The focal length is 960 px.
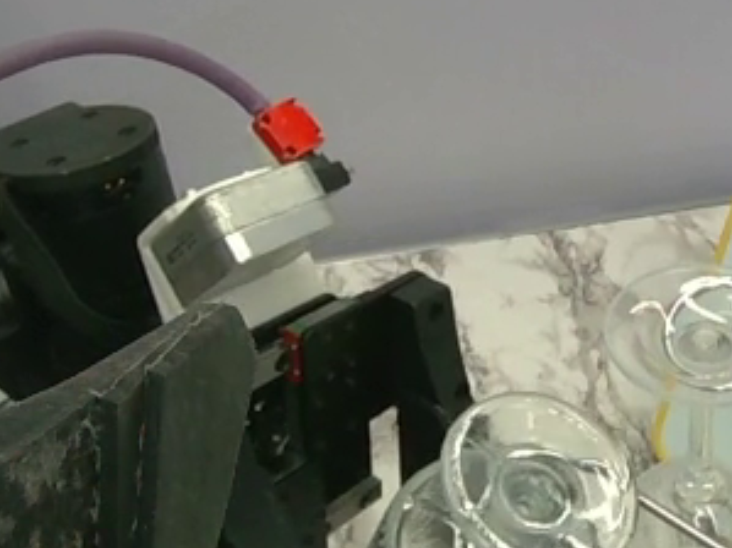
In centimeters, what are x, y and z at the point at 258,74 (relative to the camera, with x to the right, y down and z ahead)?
(-8.6, -16.3, 79.4)

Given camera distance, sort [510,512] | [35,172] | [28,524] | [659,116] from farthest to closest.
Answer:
[659,116] → [35,172] → [510,512] → [28,524]

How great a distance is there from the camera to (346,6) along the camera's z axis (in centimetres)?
77.1

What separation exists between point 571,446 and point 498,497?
0.03 meters

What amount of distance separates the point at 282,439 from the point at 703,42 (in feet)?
2.26

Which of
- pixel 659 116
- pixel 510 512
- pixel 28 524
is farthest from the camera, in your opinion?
pixel 659 116

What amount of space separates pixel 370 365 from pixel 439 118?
1.776 ft

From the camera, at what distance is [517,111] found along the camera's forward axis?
2.850 feet

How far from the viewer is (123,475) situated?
0.11m

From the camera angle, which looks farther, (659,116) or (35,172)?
(659,116)

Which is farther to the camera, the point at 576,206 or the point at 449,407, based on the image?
the point at 576,206

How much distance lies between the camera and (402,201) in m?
0.91

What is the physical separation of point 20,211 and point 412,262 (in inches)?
21.92

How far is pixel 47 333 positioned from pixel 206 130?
0.45m

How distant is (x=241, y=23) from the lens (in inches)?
30.05

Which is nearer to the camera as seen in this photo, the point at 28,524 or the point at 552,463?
the point at 28,524

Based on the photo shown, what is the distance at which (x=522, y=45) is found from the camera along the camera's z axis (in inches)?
32.52

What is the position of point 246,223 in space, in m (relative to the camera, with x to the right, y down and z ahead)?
(-0.032, -0.014, 0.276)

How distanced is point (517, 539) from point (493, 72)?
2.106ft

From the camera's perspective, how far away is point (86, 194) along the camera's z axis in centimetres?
33.3

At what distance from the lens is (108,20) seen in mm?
741

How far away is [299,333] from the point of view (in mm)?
320

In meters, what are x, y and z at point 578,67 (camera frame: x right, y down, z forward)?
(0.194, -0.189, 0.852)
